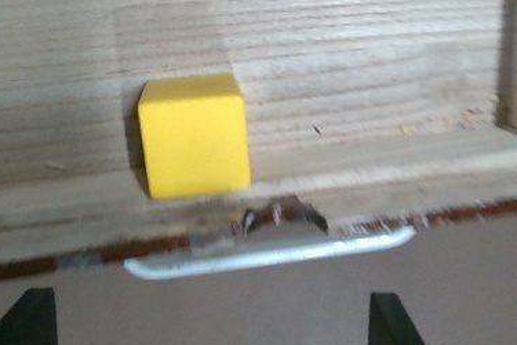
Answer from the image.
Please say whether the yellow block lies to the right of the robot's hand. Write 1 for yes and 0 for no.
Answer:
0
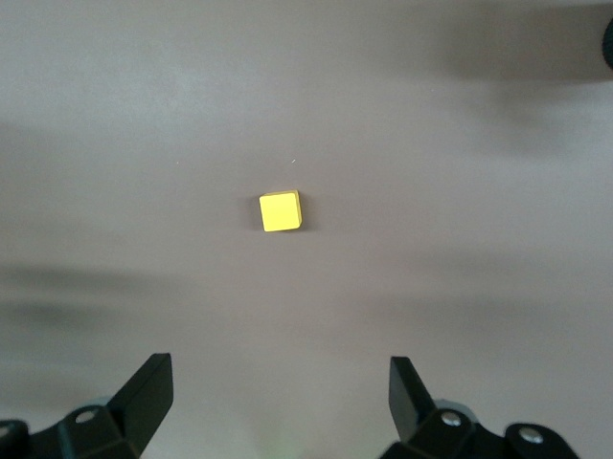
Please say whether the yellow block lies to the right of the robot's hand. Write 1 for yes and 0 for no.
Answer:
0
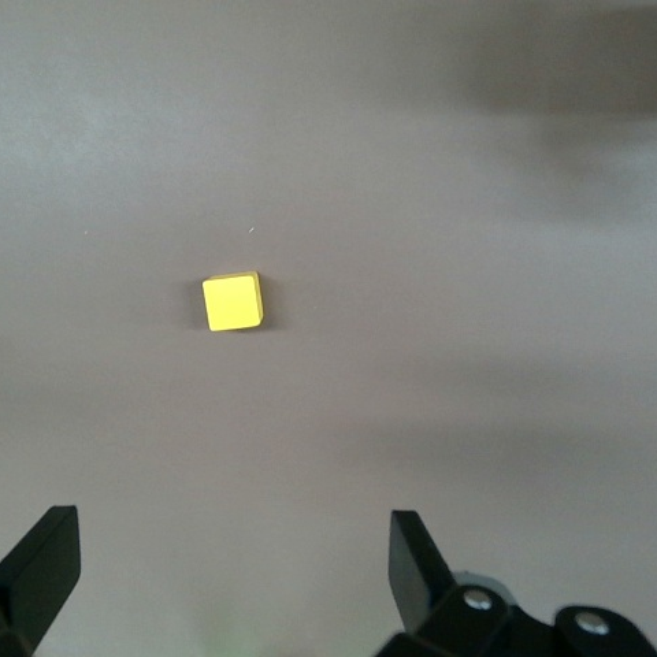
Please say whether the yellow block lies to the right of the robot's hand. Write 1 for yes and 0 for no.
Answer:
0
